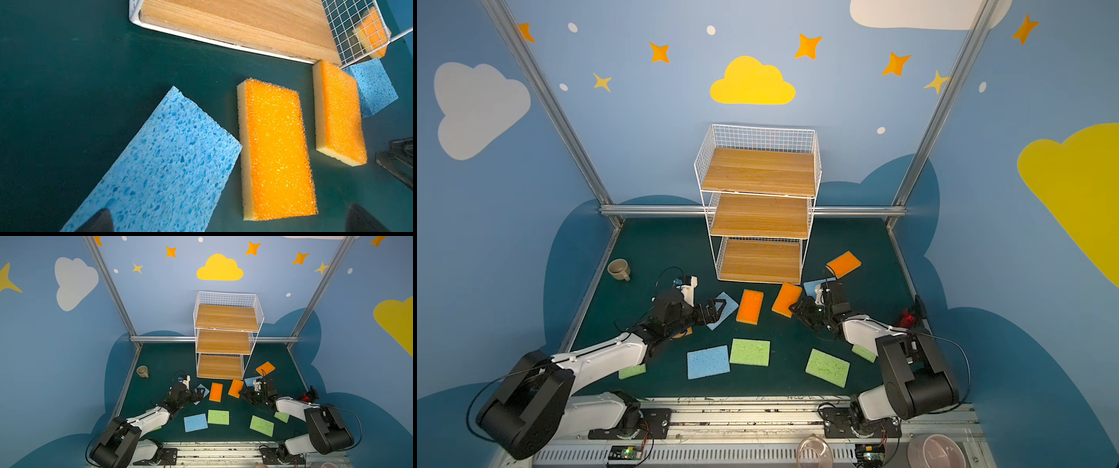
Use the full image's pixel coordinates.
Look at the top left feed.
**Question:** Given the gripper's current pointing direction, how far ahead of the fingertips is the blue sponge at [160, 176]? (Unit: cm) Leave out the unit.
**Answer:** 5

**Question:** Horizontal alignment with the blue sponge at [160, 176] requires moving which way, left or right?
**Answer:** left

